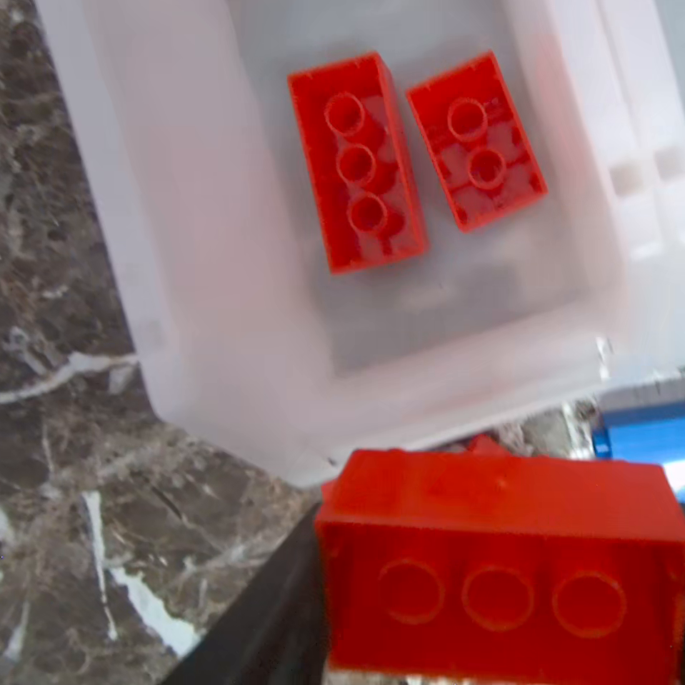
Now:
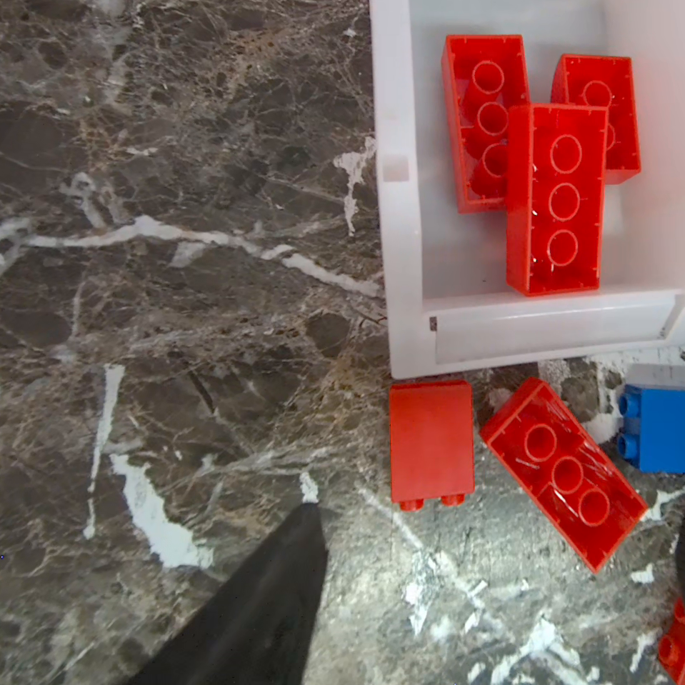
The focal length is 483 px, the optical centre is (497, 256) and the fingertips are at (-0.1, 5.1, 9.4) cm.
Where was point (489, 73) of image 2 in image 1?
[345, 109]
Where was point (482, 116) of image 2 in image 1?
[342, 165]
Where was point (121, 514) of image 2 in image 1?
[132, 617]
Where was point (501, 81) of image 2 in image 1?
[361, 114]
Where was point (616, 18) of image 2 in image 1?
out of view
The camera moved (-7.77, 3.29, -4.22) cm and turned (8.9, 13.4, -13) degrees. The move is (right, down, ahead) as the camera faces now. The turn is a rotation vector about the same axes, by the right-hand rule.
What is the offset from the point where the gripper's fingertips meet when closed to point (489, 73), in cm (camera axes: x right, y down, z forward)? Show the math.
Same point in image 1: (345, 109)
Lens distortion: small
With the camera's turn undone = (345, 109) rotated by (-8.9, -13.4, 13) degrees = (251, 132)
Disparity in x = 251 - 489 = -238 px
Pixels from centre = 251 - 497 = -246 px
Depth = (focal length × move right - pixels from centre × move ahead) / disparity = (483 × (-7.77) - (-246) × (-4.22)) / (-238) = (-3752.91 - 1038.12) / (-238) = -4791.03 / (-238) = 20.1 cm
Right of the camera ≈ -0.3 cm
Down from the camera ≈ -7.1 cm
Offset = (right, down, depth) - fingertips = (-0.3, -7.1, 20.1) - (-0.1, 5.1, 9.4) = (-0.2, -12.2, 10.7) cm
Would the fingertips close on that exact spot? no
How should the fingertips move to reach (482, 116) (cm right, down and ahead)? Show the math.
Same point in image 1: (342, 165)
Lens distortion: small
With the camera's turn undone = (342, 165) rotated by (-8.9, -13.4, 13) degrees = (230, 187)
Disparity in x = 230 - 482 = -252 px
Pixels from centre = 230 - 497 = -267 px
Depth = (focal length × move right - pixels from centre × move ahead) / disparity = (483 × (-7.77) - (-267) × (-4.22)) / (-252) = (-3752.91 - 1126.74) / (-252) = -4879.65 / (-252) = 19.4 cm
Right of the camera ≈ -0.6 cm
Down from the camera ≈ -5.2 cm
Offset = (right, down, depth) - fingertips = (-0.6, -5.2, 19.4) - (-0.1, 5.1, 9.4) = (-0.5, -10.3, 10.0) cm
Would the fingertips close on that exact spot? no
